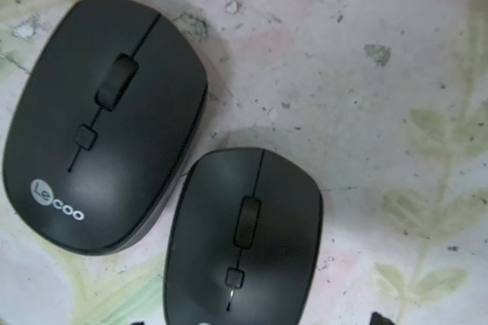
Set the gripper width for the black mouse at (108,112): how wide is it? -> Measured across, the black mouse at (108,112) comes to 5.7 cm.
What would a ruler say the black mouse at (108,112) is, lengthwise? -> The actual length of the black mouse at (108,112) is close to 8.6 cm.
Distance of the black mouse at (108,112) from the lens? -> From the look of it, the black mouse at (108,112) is 9.5 cm from the camera.
